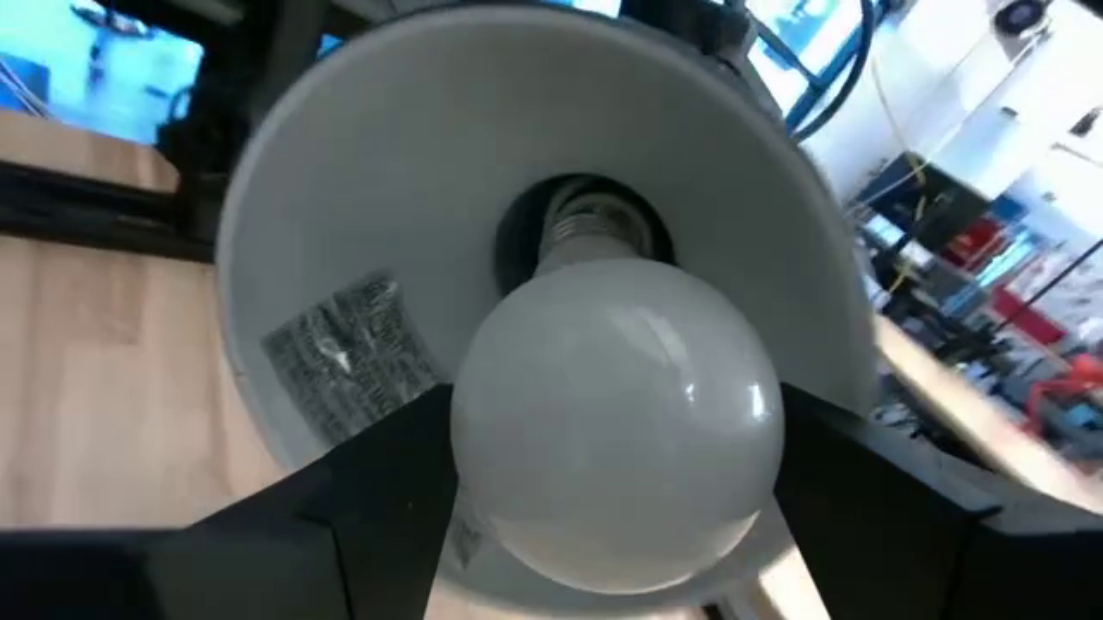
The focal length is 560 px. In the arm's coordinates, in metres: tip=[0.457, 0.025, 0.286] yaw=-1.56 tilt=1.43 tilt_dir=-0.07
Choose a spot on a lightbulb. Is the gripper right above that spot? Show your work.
Lightbulb: at (607, 427)
Going straight down, the gripper lands at: (616, 408)
Gap right in the image: about -0.011 m
Gap up in the image: about -0.025 m
Image right, in the arm's axes = (cos(yaw), sin(yaw)) = (cos(-1.56), sin(-1.56)) = (0.011, -1.000)
Image up, in the arm's axes = (-sin(yaw), cos(yaw)) = (1.000, 0.011)
Move = gap right * image right + gap up * image up = -0.011 * (0.011, -1.000) + (-0.025) * (1.000, 0.011) = (-0.025, 0.011) m
Target = tip + move = (0.457, 0.025) + (-0.025, 0.011) = (0.432, 0.036) m
Length of the move = sqrt((-0.025)^2 + 0.011^2) = 0.027 m
Lined up (within 0.02 m)? 0.027 >= 0.02, so no
